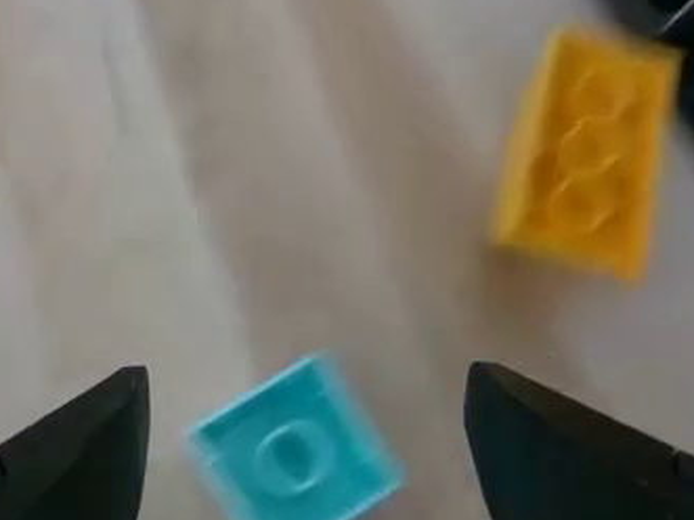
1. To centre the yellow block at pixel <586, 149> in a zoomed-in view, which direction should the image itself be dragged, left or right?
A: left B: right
A: left
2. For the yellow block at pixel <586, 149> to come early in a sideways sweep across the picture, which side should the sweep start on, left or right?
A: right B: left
A: right
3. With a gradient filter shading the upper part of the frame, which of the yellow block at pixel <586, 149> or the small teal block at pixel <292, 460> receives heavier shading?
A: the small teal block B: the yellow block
B: the yellow block
